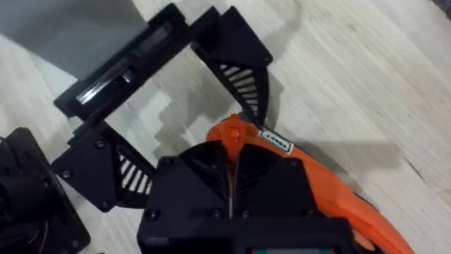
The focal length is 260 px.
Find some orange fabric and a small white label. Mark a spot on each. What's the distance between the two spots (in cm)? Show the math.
Orange fabric: at (337, 200), depth ≈ 20.4 cm
Small white label: at (266, 134), depth ≈ 22.8 cm
Gap across the image ≈ 7.3 cm
Depth gap = 22.8 - 20.4 = 2.4 cm
Straight-line distance = √(gap across the image² + depth gap²) = √(7.3² + 2.4²) = 7.7 cm
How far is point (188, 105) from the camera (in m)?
0.341
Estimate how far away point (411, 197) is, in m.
0.281
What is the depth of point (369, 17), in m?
0.309
